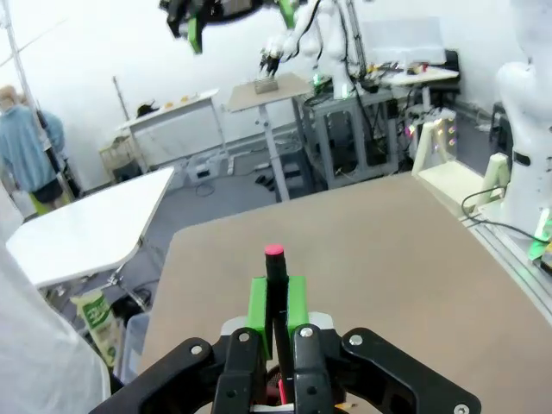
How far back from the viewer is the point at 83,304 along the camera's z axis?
1.288m

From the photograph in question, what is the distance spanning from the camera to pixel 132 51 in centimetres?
310.1

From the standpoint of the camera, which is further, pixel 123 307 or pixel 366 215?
pixel 123 307

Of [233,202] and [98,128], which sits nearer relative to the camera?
[233,202]

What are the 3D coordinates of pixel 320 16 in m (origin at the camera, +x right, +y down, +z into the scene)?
(0.309, -1.442, 1.984)

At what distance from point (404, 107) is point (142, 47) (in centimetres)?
296.2

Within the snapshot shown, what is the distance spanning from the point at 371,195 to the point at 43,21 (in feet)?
14.511

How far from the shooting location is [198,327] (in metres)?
0.471

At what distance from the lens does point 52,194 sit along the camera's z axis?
2022mm

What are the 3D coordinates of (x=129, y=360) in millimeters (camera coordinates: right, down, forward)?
(-760, 758, 1353)

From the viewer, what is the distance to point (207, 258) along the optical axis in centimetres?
62.6

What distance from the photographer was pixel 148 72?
3278 millimetres

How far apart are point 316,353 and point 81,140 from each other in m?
4.397

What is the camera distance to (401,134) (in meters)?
2.488

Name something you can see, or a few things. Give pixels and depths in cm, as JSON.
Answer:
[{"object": "pen", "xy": [274, 279], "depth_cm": 14.4}]

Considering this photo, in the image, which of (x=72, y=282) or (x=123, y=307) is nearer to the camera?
(x=123, y=307)

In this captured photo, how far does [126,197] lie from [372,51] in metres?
2.361

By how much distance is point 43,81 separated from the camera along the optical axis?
2.987m
